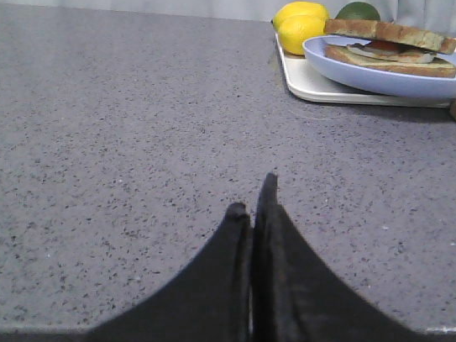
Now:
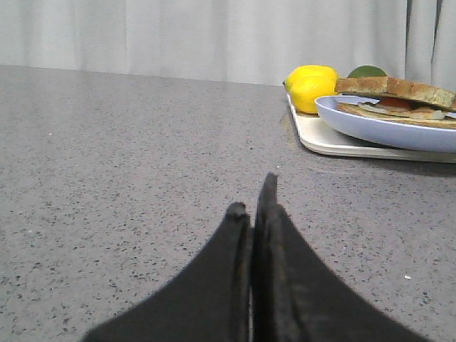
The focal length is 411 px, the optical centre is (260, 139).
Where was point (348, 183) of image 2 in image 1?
[333, 132]
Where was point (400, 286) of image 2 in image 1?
[378, 236]
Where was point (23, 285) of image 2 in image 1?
[20, 245]
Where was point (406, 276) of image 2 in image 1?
[384, 227]
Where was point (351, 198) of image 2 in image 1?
[336, 148]
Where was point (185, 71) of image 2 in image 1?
[169, 7]
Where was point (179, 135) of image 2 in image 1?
[165, 82]
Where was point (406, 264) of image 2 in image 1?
[385, 214]
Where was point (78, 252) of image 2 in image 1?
[70, 211]
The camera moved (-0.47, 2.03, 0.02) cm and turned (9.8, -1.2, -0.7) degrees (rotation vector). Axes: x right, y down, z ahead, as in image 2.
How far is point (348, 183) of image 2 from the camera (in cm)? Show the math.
Same point in image 1: (333, 132)
Lens distortion: small
With the camera's turn undone = (333, 132) rotated by (-9.8, 1.2, 0.7) degrees = (343, 204)
Disparity in y = 204 − 183 = 21 px
Pixels from centre = 204 − 139 = 65 px
Depth = (focal length × move down − pixels from centre × move ahead) ÷ disparity = (411 × 2.03 − 65 × 0.02) ÷ 21 = (834.33 − 1.3) ÷ 21 = 833.03 ÷ 21 = 39.7 cm
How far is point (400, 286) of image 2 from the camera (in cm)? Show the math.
Same point in image 1: (378, 236)
Lens distortion: small
With the camera's turn undone = (378, 236) rotated by (-9.8, 1.2, 0.7) degrees = (393, 317)
Disparity in y = 317 − 286 = 31 px
Pixels from centre = 317 − 139 = 178 px
Depth = (focal length × move down − pixels from centre × move ahead) ÷ disparity = (411 × 2.03 − 178 × 0.02) ÷ 31 = (834.33 − 3.56) ÷ 31 = 830.77 ÷ 31 = 26.8 cm
